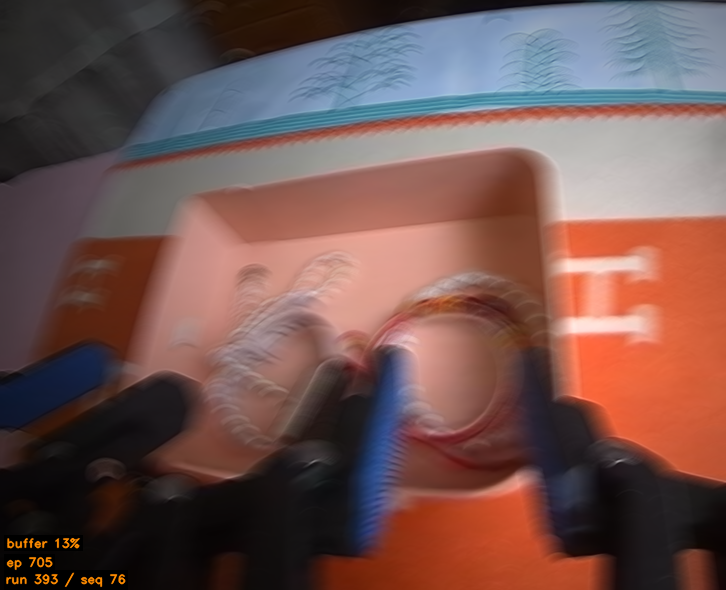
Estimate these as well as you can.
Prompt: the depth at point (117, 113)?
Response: around 1.319 meters

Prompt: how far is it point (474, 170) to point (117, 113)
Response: around 1.518 meters

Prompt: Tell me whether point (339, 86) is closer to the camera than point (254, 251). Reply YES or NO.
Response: NO

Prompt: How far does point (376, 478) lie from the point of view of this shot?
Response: around 0.080 meters

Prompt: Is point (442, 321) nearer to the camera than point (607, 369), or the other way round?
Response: point (607, 369)

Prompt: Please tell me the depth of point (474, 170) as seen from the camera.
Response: around 0.186 meters

